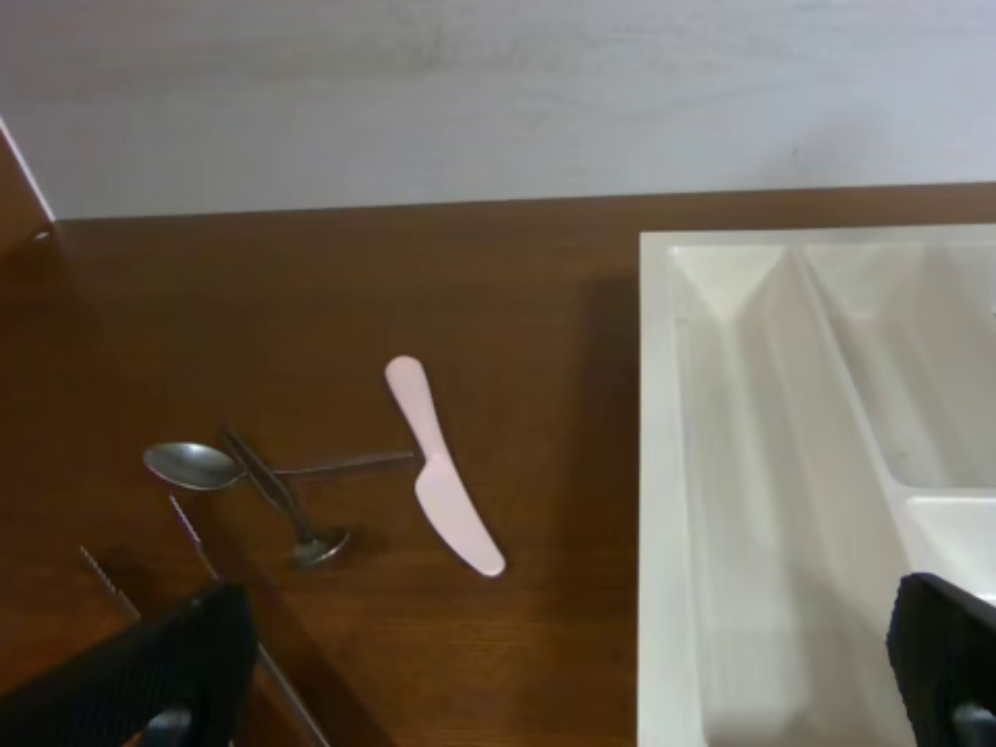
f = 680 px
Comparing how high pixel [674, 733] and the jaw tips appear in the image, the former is lower.
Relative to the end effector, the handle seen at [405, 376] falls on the left.
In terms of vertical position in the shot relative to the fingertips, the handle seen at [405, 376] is further up.
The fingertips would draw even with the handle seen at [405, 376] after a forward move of 29.0 centimeters.
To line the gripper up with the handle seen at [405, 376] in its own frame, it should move 10.3 centimeters left and 10.6 centimeters down.
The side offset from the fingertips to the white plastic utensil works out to 6.5 centimeters left.
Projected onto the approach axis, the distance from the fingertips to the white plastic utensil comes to 19.2 centimeters.
